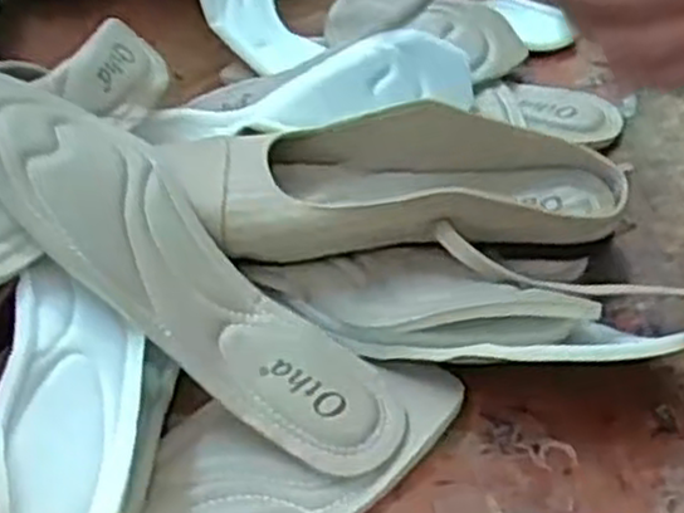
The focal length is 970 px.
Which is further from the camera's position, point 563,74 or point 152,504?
point 563,74

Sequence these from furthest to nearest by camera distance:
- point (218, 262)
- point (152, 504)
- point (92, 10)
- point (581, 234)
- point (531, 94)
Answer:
point (92, 10)
point (531, 94)
point (581, 234)
point (218, 262)
point (152, 504)

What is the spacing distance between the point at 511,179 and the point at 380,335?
5.46 inches

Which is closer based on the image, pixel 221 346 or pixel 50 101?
pixel 221 346

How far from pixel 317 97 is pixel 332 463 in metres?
0.248

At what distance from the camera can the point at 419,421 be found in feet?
1.353

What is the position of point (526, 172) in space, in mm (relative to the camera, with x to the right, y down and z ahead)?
(99, -45, 524)

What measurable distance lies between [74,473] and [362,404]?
121 mm

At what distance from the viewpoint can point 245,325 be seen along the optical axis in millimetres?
418

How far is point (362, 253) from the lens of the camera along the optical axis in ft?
1.565

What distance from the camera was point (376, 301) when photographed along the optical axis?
0.455 meters

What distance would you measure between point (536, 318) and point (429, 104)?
0.137 metres

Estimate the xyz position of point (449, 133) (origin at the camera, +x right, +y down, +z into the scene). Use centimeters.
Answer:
(5.6, -6.4, 50.6)

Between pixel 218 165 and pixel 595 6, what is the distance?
187mm

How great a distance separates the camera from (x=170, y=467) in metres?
0.403

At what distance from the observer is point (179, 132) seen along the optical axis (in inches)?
20.32

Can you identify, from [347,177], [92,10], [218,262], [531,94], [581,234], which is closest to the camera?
[218,262]

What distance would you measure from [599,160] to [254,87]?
0.695 feet

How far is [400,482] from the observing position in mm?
400

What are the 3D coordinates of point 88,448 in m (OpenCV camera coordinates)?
(-0.094, 0.071, 0.357)

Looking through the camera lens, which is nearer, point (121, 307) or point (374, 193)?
point (121, 307)

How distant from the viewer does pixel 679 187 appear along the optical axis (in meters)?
0.541

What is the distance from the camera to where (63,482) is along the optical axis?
345 mm
